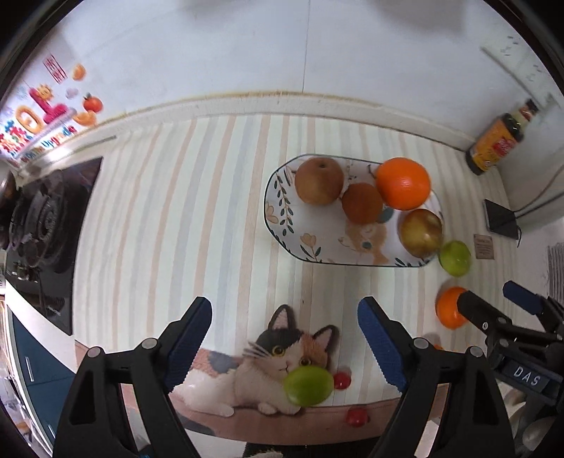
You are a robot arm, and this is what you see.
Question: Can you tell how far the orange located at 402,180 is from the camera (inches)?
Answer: Roughly 9.4 in.

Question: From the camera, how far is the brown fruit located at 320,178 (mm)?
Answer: Roughly 245 mm.

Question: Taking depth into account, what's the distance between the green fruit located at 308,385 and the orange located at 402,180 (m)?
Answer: Roughly 0.273 m.

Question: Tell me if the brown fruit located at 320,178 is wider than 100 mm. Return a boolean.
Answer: False

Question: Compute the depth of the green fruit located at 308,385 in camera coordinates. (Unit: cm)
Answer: Roughly 20.4 cm.

